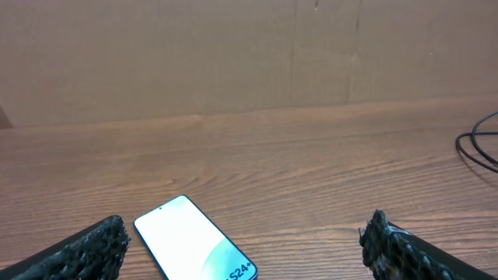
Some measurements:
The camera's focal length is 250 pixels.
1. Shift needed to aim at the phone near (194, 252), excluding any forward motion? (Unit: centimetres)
Before approaching the phone near (194, 252), the arm must first move 5.9 cm left and 15.6 cm down.
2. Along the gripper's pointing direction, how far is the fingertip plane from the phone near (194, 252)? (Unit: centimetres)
The approach depth from the fingertips to the phone near (194, 252) is about 11.9 cm.
